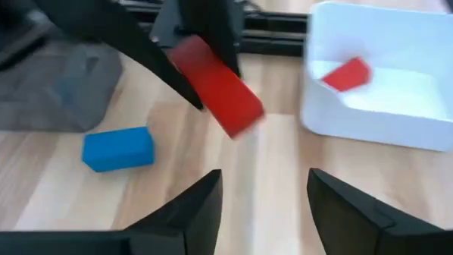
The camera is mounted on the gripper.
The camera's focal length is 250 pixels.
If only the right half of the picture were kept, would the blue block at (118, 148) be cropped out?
yes
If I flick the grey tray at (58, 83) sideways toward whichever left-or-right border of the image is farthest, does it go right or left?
right
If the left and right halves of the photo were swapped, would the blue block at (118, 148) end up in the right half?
yes
